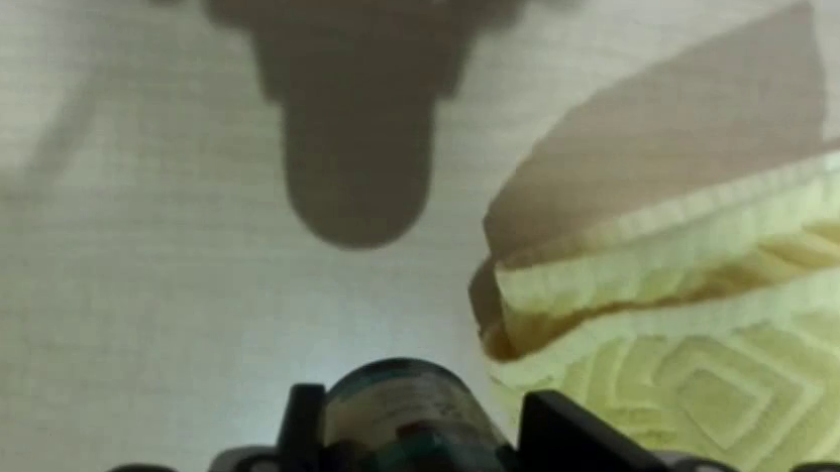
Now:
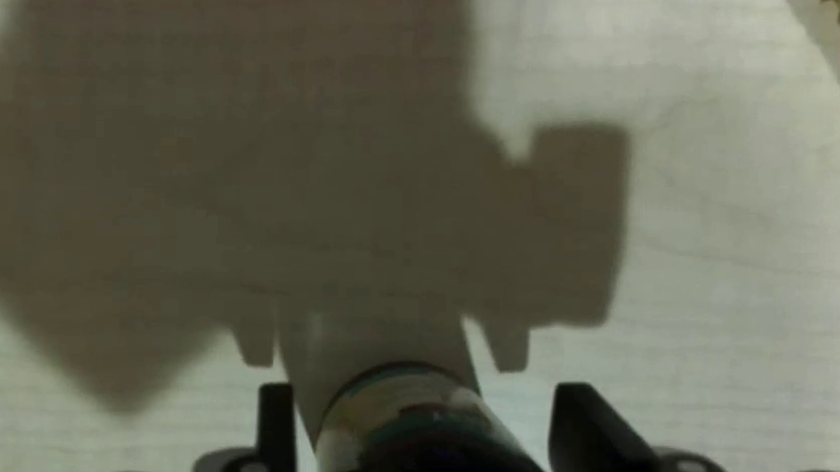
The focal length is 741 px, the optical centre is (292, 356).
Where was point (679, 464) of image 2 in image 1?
on the gripper
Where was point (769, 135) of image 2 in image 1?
out of view
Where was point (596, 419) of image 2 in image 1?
on the gripper
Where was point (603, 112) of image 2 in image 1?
out of view
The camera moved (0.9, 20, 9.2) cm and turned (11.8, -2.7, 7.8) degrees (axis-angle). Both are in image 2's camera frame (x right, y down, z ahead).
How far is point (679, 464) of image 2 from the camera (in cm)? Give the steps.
Match in image 1: it moves with the camera, so can't triangulate
Depth by eye ≈ 12.7 cm
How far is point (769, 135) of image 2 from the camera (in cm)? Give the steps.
Match in image 1: out of view, so can't triangulate
Depth by eye ≈ 19.1 cm
